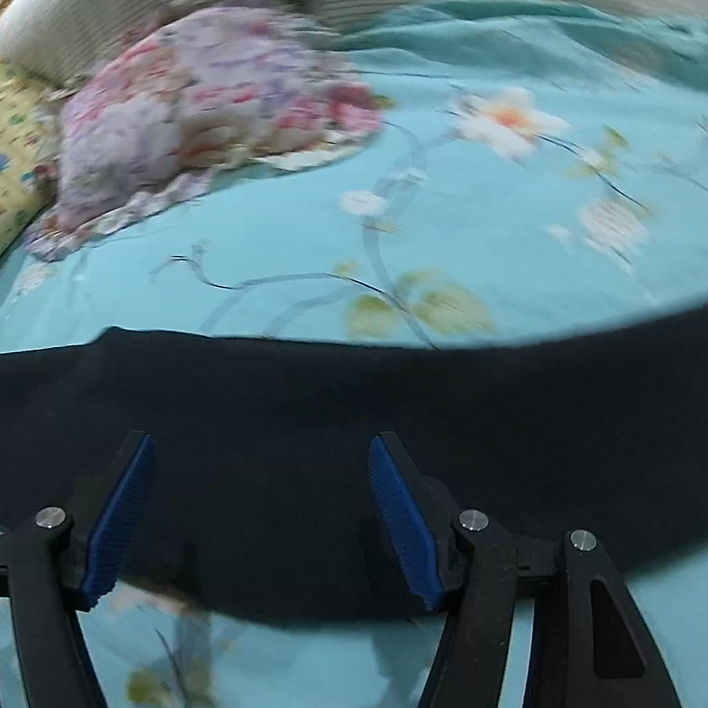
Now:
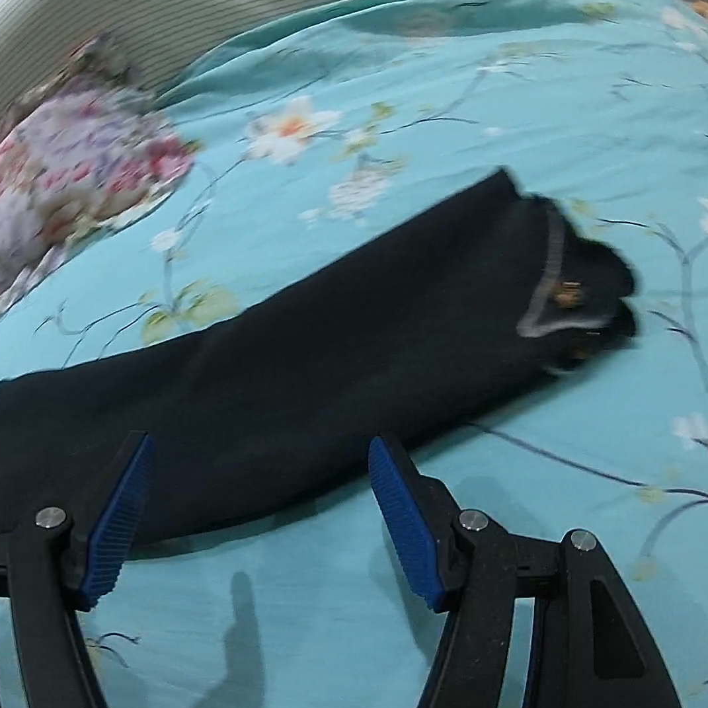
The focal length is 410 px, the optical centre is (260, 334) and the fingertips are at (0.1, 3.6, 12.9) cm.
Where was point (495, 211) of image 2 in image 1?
out of view
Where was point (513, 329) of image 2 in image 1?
out of view
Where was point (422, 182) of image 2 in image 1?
[684, 246]
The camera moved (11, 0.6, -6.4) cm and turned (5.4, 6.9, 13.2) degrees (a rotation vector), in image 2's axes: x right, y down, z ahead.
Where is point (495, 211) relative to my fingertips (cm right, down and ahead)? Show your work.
Same point in image 1: out of view, so can't triangulate
Depth by eye ≈ 16.5 cm
Right of the camera ≈ 11.1 cm
Down from the camera ≈ -5.9 cm
From the fingertips = (right, down, depth) − fingertips = (11.1, -5.9, 16.5) − (0.1, 3.6, 12.9) = (11.0, -9.5, 3.6) cm
Between the fingers? no
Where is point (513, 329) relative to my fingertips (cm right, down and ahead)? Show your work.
Same point in image 1: out of view, so can't triangulate
Depth by eye ≈ 13.5 cm
Right of the camera ≈ 9.6 cm
Down from the camera ≈ -0.2 cm
From the fingertips = (right, down, depth) − fingertips = (9.6, -0.2, 13.5) − (0.1, 3.6, 12.9) = (9.5, -3.8, 0.6) cm
Between the fingers? no
